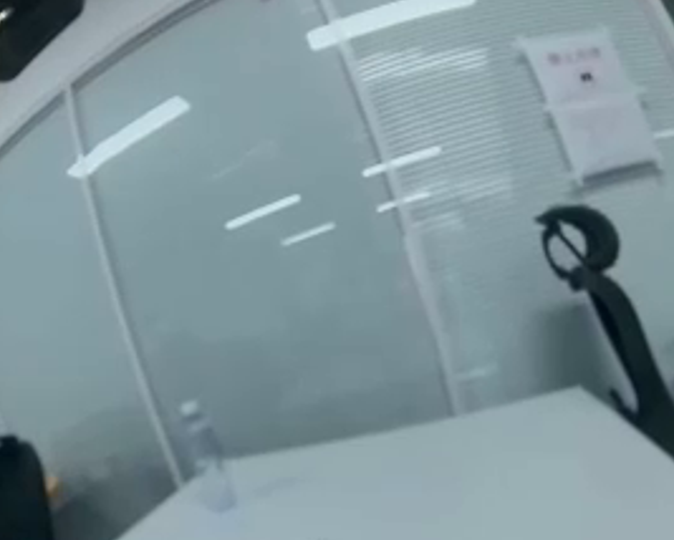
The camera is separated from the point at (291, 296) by 121.7 cm.
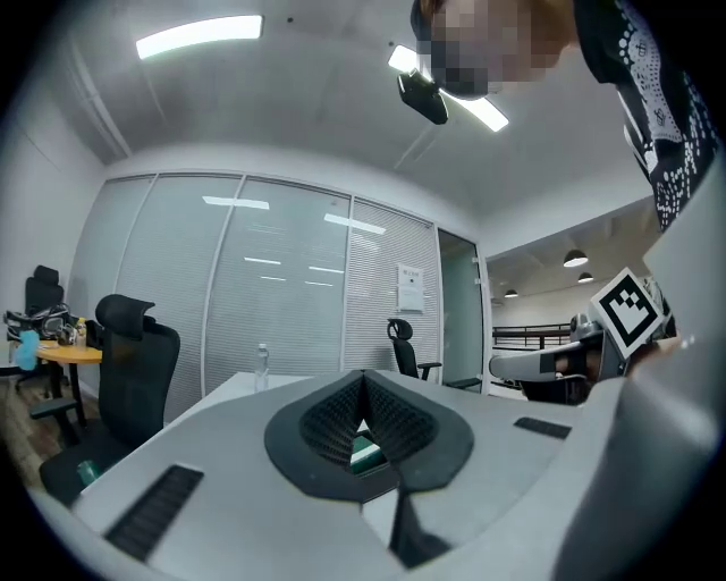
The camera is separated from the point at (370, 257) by 159.0 cm.
